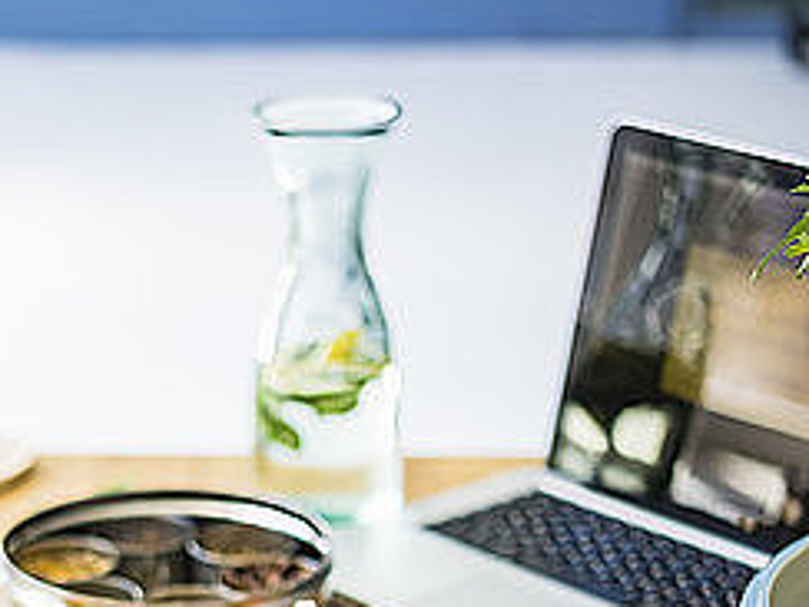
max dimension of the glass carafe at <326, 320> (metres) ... 0.24
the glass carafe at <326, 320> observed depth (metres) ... 2.12
